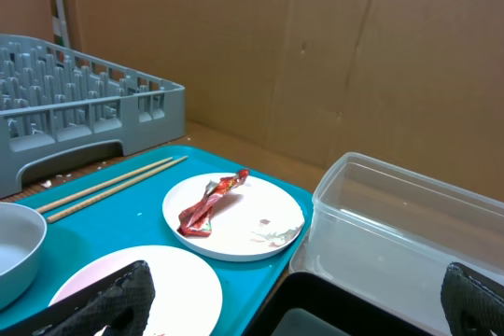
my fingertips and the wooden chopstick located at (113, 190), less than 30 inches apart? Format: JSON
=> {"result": true}
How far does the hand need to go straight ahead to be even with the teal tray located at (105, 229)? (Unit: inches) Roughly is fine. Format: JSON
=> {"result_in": 8}
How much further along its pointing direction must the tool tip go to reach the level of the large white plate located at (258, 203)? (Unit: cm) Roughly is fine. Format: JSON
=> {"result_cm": 32}
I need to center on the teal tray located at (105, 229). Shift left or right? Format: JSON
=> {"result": "left"}
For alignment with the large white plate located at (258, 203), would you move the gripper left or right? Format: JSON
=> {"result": "left"}
